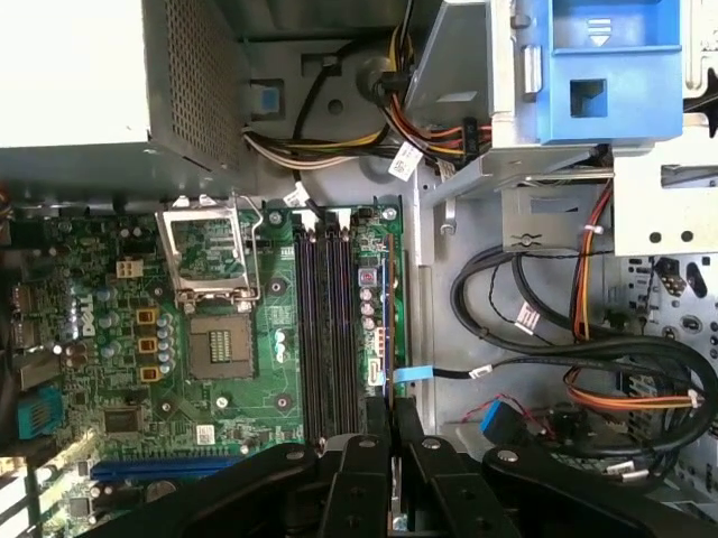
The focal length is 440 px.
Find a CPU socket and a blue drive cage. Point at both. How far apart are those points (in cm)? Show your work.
CPU socket: at (218, 343), depth ≈ 28.4 cm
Blue drive cage: at (607, 68), depth ≈ 12.6 cm
Gap across the image ≈ 19.2 cm
Depth gap = 28.4 - 12.6 = 15.8 cm
Straight-line distance = sqrt(gap across the image^2 + depth gap^2) = sqrt(19.2^2 + 15.8^2) = 24.9 cm
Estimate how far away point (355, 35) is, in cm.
27.9
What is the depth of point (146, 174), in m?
0.193
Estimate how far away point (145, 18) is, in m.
0.136
